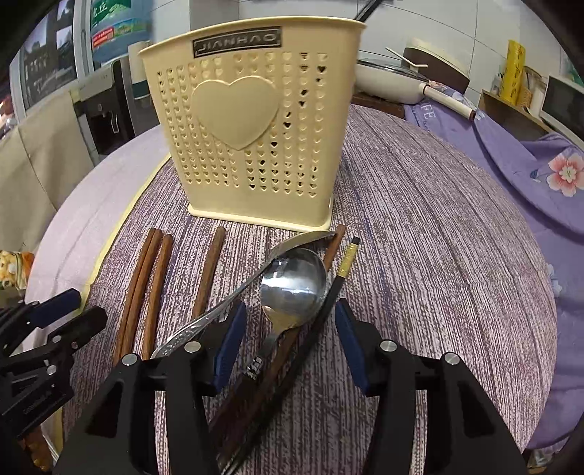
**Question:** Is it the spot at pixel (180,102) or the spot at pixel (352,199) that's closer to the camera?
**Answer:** The spot at pixel (180,102) sits closer.

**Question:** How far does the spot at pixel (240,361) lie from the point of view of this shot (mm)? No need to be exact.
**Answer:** I'd say 116 mm.

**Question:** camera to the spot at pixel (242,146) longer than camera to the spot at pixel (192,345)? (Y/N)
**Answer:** Y

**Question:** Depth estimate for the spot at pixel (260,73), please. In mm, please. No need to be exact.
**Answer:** It's about 92 mm away.

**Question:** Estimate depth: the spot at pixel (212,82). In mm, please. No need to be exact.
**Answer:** Roughly 98 mm.

